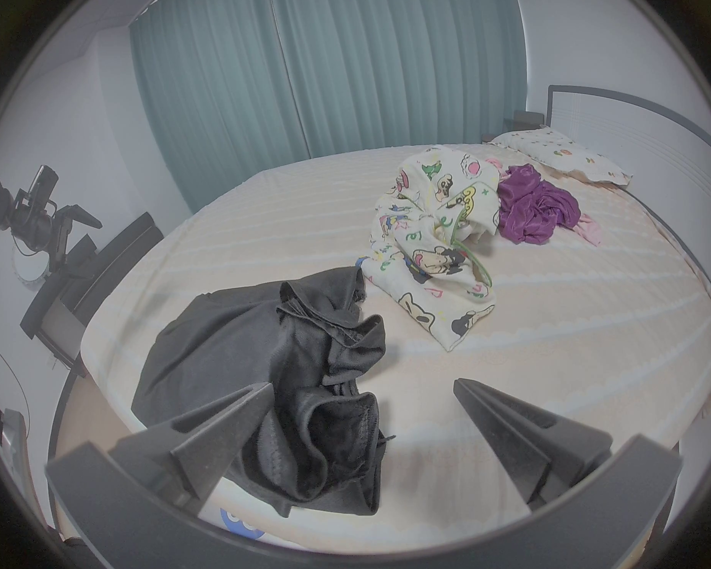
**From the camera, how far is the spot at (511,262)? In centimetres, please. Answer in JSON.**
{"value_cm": 22.8}

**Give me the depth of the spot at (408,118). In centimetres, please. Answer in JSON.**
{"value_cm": 111.8}

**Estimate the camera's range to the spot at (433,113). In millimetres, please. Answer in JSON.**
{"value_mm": 1064}

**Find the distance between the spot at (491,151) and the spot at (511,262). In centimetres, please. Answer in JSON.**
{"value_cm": 90.1}

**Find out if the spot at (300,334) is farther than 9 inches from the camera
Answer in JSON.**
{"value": false}

